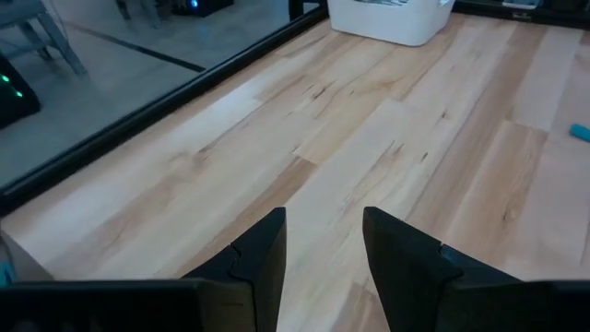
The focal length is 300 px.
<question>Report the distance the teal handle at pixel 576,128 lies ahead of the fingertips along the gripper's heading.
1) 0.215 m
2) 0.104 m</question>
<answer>1</answer>
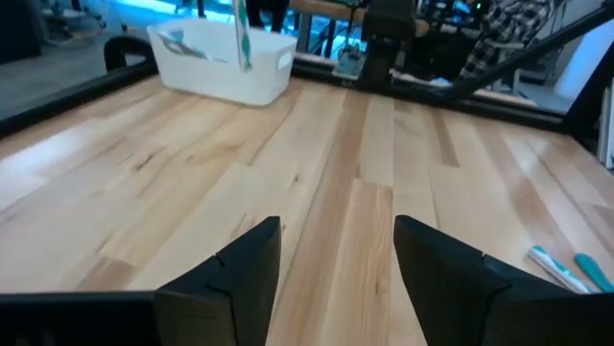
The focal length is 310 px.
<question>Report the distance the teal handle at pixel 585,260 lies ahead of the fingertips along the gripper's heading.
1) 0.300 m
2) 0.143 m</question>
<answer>2</answer>
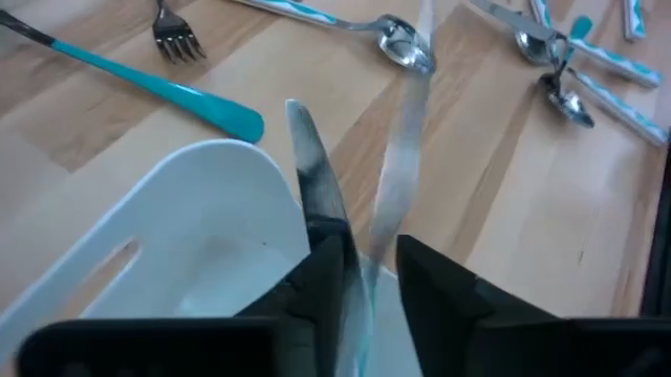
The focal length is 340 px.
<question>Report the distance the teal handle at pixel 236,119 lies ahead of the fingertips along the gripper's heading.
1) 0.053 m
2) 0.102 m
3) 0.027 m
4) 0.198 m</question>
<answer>2</answer>
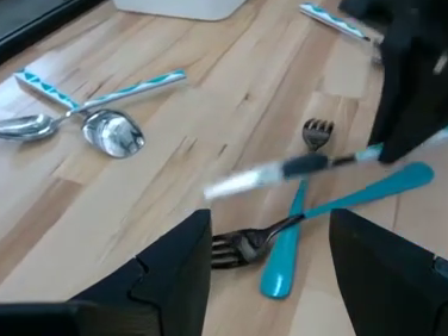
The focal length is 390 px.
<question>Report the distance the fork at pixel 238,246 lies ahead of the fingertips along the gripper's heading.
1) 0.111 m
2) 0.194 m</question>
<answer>1</answer>
